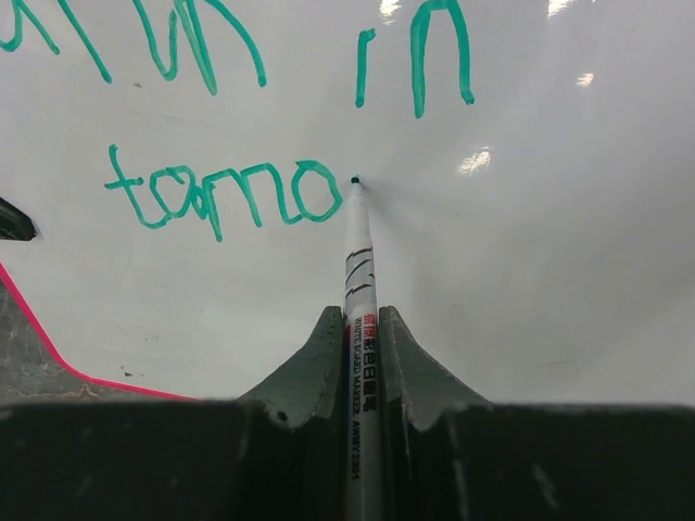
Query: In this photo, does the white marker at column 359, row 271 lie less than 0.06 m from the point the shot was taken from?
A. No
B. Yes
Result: A
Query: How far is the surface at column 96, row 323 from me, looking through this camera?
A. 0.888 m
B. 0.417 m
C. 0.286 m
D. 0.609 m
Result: C
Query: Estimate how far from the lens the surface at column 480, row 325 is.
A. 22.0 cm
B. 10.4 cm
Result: A
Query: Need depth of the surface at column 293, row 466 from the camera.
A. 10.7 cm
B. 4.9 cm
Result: B
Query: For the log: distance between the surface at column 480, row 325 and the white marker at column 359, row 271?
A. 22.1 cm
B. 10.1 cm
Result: B
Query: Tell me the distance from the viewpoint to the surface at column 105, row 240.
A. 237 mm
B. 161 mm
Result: A
